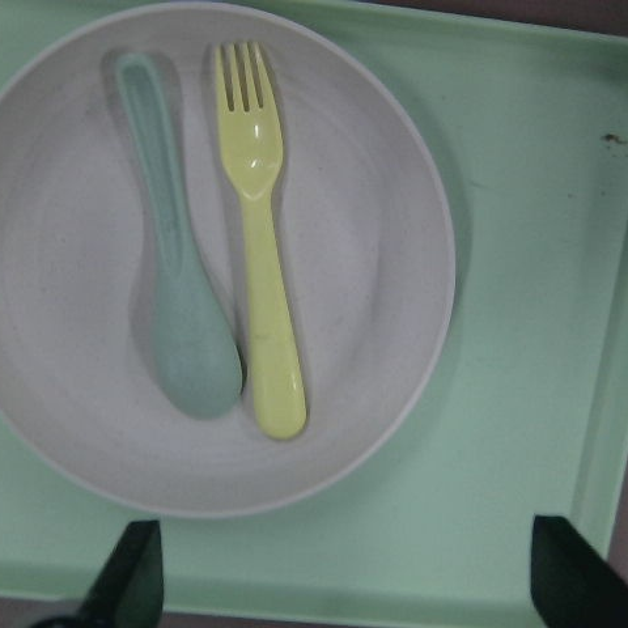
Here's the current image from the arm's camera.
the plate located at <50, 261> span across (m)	0.198
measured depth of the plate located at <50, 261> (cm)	25.5
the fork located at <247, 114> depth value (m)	0.241
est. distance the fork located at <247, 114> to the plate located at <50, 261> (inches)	4.0
